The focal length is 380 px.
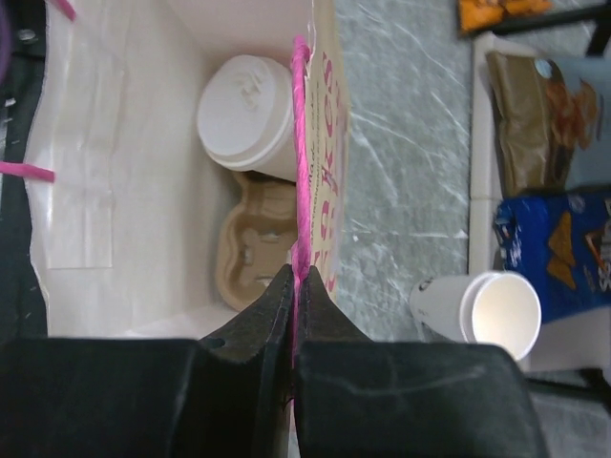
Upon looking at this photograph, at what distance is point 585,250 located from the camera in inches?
20.29

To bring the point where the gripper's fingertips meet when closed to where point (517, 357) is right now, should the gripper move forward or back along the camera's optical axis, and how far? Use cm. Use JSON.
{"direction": "forward", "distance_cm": 21.9}

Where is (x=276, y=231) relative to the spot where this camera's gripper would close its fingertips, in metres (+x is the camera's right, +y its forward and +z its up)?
(-0.033, 0.250, 0.014)

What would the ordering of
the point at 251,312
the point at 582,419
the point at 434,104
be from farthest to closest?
the point at 582,419
the point at 434,104
the point at 251,312

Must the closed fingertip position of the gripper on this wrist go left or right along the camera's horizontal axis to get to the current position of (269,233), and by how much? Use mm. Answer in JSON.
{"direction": "left", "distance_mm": 40}

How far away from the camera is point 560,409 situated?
555mm

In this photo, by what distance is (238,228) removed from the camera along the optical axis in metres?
0.376

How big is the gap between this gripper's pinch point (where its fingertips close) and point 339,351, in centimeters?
11.7

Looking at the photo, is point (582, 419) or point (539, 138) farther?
point (582, 419)

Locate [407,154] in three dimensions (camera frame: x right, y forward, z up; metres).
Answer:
(0.123, 0.488, 0.095)

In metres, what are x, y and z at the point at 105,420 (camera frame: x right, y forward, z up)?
(-0.016, 0.030, -0.015)

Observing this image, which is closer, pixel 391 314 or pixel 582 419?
pixel 391 314

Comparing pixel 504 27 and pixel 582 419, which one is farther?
pixel 582 419

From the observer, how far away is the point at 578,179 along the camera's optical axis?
0.512 m

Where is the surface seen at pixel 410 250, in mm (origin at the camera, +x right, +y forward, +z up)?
(125, 481, -30)

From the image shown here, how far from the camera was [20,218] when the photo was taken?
1.117 ft

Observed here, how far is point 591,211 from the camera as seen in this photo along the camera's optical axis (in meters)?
0.514

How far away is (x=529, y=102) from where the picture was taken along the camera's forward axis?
48.1 cm

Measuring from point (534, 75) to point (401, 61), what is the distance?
173mm

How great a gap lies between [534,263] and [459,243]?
0.299 feet

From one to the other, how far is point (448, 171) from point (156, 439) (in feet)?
1.728

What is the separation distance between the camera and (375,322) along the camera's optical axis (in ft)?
1.506

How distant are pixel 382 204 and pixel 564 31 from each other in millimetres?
438

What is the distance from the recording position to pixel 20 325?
336 millimetres

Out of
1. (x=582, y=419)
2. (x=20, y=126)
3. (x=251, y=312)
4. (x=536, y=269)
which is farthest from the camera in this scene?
(x=582, y=419)

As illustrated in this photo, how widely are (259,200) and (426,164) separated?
0.792ft

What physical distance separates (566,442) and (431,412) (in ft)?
2.332
